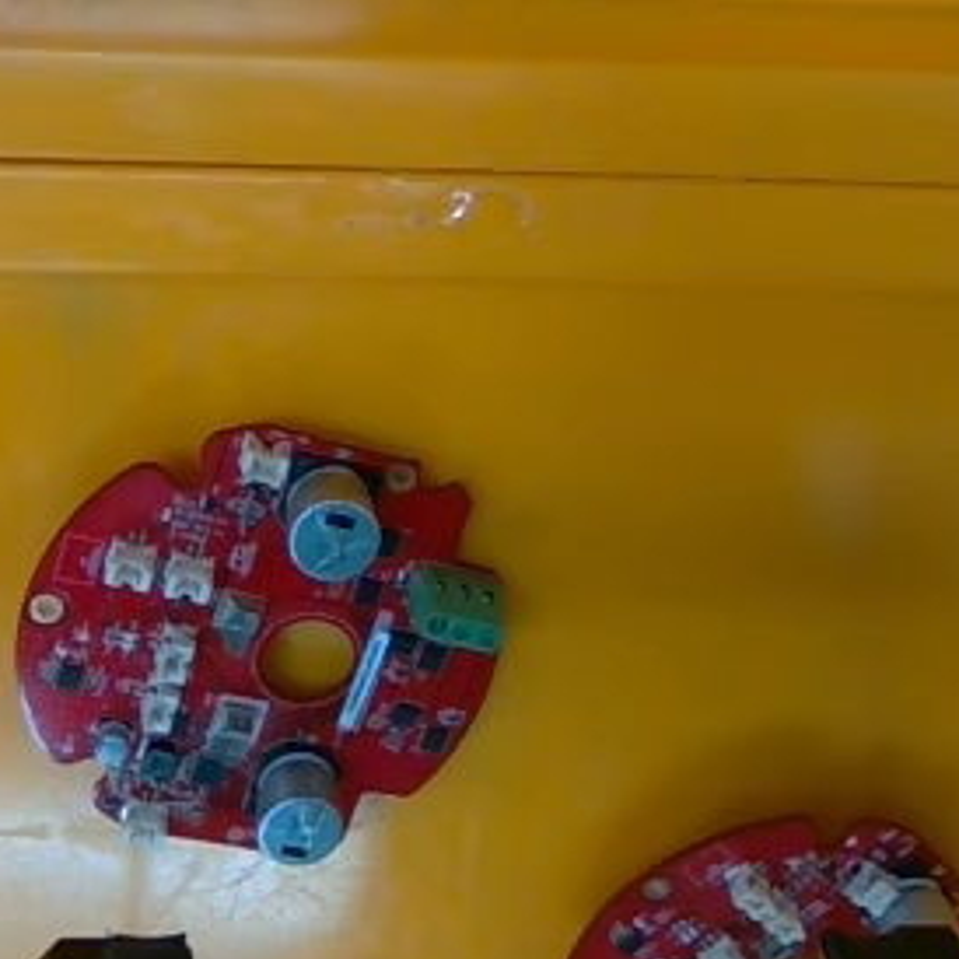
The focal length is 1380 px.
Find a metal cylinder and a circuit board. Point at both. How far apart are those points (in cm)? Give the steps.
Metal cylinder: pixel (295, 806), depth ~ 26.2 cm
Circuit board: pixel (155, 628), depth ~ 25.7 cm
Offset across the image ~ 4.3 cm
Depth offset = 26.2 - 25.7 = 0.5 cm
Total distance = sqrt(offset across the image**2 + depth offset**2) = sqrt(4.3**2 + 0.5**2) = 4.3 cm
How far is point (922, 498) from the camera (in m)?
0.273
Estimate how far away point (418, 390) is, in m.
0.260
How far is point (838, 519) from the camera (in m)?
0.273
